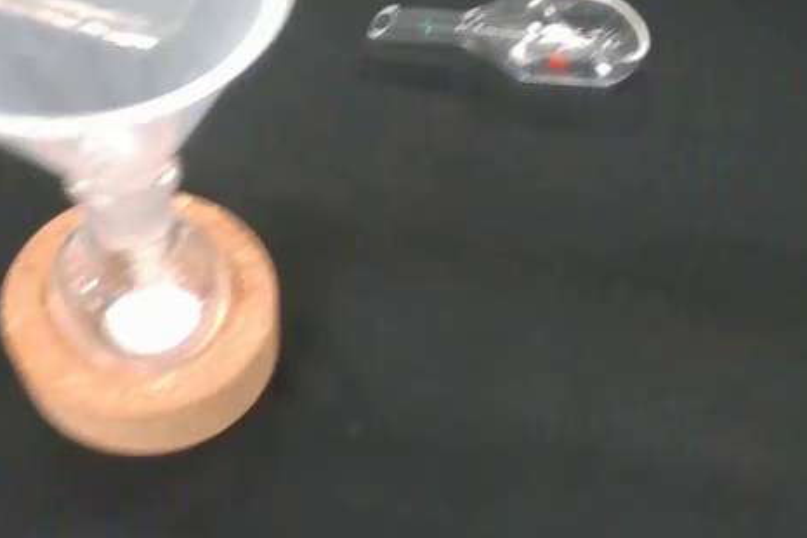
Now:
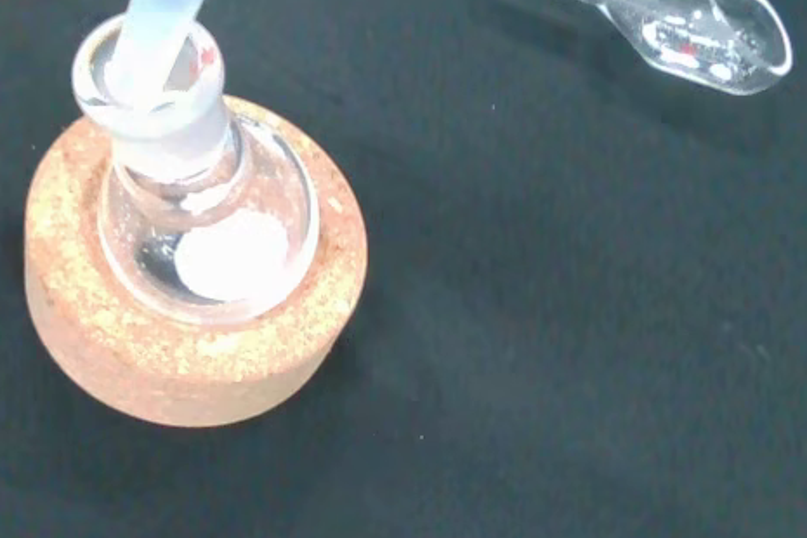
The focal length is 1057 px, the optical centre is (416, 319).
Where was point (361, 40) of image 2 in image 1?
[266, 120]
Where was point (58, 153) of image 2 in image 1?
[17, 266]
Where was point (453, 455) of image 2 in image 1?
[383, 434]
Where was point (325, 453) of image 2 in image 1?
[276, 452]
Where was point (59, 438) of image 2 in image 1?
[64, 479]
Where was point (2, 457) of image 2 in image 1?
[23, 501]
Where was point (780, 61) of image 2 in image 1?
[636, 49]
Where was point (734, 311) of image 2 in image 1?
[621, 269]
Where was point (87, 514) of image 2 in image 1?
[93, 532]
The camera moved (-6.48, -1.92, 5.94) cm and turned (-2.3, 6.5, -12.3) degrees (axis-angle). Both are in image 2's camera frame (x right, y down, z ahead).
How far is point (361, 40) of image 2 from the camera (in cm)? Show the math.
In image 1: (266, 120)
Lens distortion: small
Corrected for the turn = (266, 120) rotated by (2.3, -6.5, 12.3) degrees = (192, 30)
Shift in x = 192 - 361 = -169 px
Pixels from centre = 192 - 416 = -224 px
Depth = (focal length · move right - pixels from centre · move ahead) / shift = (1057 · (-6.48) - (-224) · 5.94) / (-169) = (-6849.36 - (-1330.56)) / (-169) = -5518.8 / (-169) = 32.7 cm
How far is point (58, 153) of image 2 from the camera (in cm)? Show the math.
In image 1: (17, 266)
Lens distortion: small
Corrected for the turn = (17, 266) rotated by (2.3, -6.5, 12.3) degrees = (-101, 118)
Shift in x = -101 - 58 = -159 px
Pixels from centre = -101 - 416 = -517 px
Depth = (focal length · move right - pixels from centre · move ahead) / shift = (1057 · (-6.48) - (-517) · 5.94) / (-159) = (-6849.36 - (-3070.98)) / (-159) = -3778.38 / (-159) = 23.8 cm
